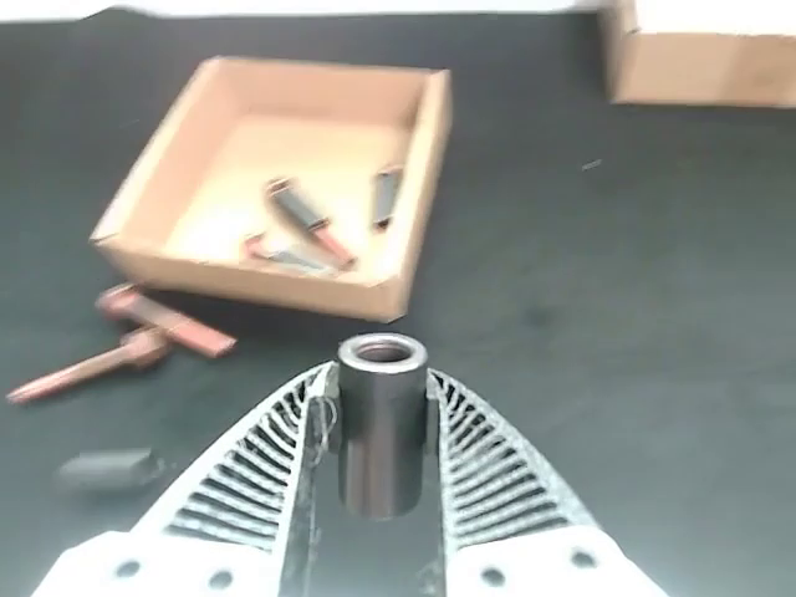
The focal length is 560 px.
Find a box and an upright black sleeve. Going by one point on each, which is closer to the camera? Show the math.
Box: at (286, 185), depth ~ 34.3 cm
Upright black sleeve: at (379, 411), depth ~ 11.8 cm
Depths: 11.8 < 34.3
Answer: upright black sleeve
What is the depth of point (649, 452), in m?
0.251
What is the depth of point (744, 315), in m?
0.282
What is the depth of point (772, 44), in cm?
31.6
